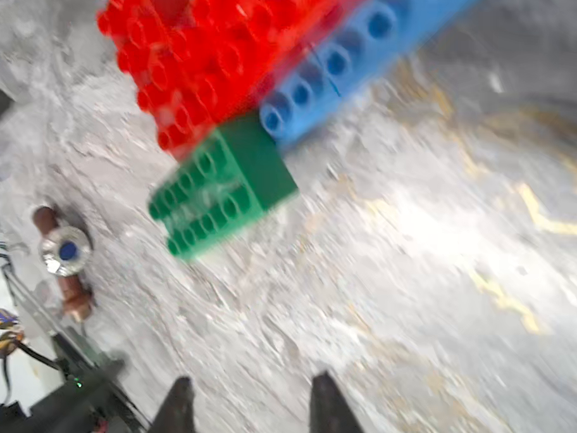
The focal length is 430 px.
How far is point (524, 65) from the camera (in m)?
0.11
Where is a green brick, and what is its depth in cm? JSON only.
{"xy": [231, 179], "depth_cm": 14.1}
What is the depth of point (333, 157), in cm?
15.9
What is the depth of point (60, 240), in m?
0.35
